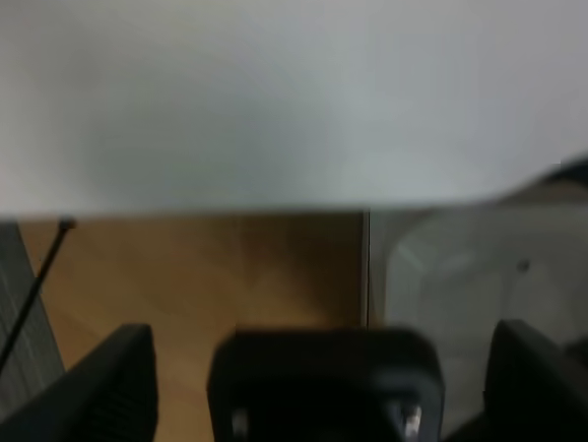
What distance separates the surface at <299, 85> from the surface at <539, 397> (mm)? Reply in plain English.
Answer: Best guess: 110 millimeters.
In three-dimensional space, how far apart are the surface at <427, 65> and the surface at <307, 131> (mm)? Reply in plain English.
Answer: Approximately 39 millimeters.
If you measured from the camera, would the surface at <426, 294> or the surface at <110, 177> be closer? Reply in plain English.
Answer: The surface at <110, 177> sits closer.
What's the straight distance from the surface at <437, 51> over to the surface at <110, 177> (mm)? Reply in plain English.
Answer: Estimated: 105 millimeters.
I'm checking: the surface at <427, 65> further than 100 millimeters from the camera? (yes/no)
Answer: Yes
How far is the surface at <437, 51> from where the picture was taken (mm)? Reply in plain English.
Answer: The camera is 172 millimeters from the surface at <437, 51>.
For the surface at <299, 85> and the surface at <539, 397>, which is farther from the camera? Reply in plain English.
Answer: the surface at <299, 85>
